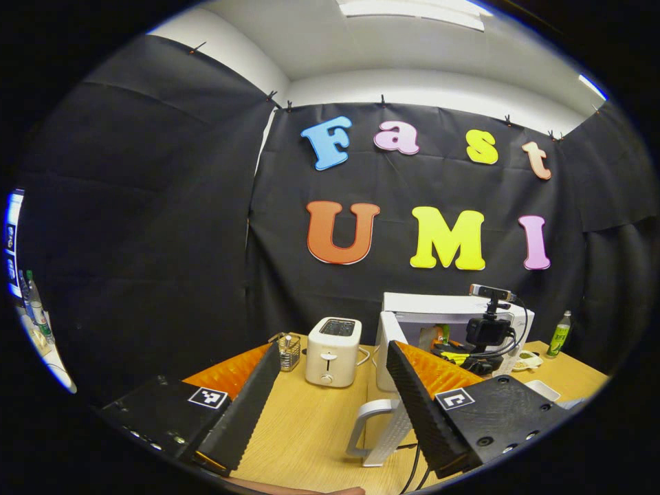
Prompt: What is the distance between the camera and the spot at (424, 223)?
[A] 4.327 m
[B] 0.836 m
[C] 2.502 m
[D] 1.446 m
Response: B

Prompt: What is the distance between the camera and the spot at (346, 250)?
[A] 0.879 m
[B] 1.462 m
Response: A

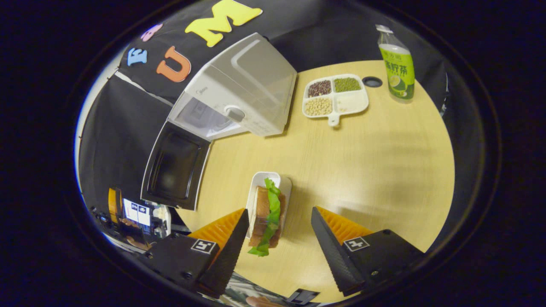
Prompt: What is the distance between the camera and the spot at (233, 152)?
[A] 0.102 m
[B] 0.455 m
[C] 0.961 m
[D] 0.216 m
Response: B

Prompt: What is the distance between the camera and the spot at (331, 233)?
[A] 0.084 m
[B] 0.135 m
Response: A

